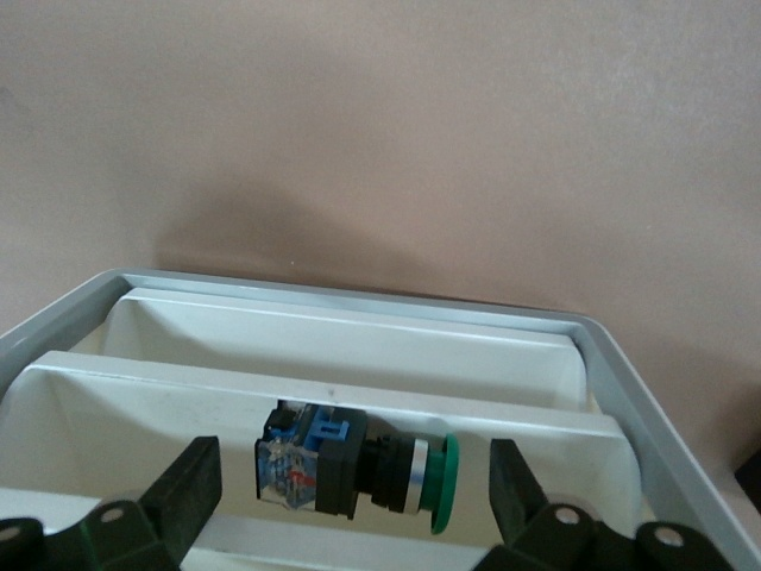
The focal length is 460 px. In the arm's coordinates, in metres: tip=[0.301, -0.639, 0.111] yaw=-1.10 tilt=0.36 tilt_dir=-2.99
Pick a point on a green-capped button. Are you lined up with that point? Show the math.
Green-capped button: at (356, 465)
Going straight down, the gripper lands at: (355, 464)
Gap right in the picture ~ 0.000 m
Gap up in the picture ~ -0.002 m
Picture right, in the arm's axes = (cos(yaw), sin(yaw)) = (cos(-1.10), sin(-1.10)) = (0.454, -0.891)
Picture up, in the arm's axes = (-sin(yaw), cos(yaw)) = (0.891, 0.454)
Move = gap right * picture right + gap up * picture up = 0.000 * (0.454, -0.891) + (-0.002) * (0.891, 0.454) = (-0.002, -0.001) m
Target = tip + move = (0.301, -0.639) + (-0.002, -0.001) = (0.299, -0.640) m
Length of the move = sqrt((-0.002)**2 + (-0.001)**2) = 0.002 m
Lined up (within 0.02 m)? 0.002 < 0.02, so yes
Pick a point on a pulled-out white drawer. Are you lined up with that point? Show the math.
Pulled-out white drawer: at (297, 382)
Going straight down, the gripper lands at: (355, 464)
Gap right in the picture ~ -0.029 m
Gap up in the picture ~ 0.011 m
Picture right, in the arm's axes = (cos(yaw), sin(yaw)) = (cos(-1.10), sin(-1.10)) = (0.454, -0.891)
Picture up, in the arm's axes = (-sin(yaw), cos(yaw)) = (0.891, 0.454)
Move = gap right * picture right + gap up * picture up = -0.029 * (0.454, -0.891) + 0.011 * (0.891, 0.454) = (-0.003, 0.031) m
Target = tip + move = (0.301, -0.639) + (-0.003, 0.031) = (0.298, -0.608) m
Length of the move = sqrt((-0.003)**2 + 0.031**2) = 0.031 m
Lined up (within 0.02 m)? 0.031 >= 0.02, so no
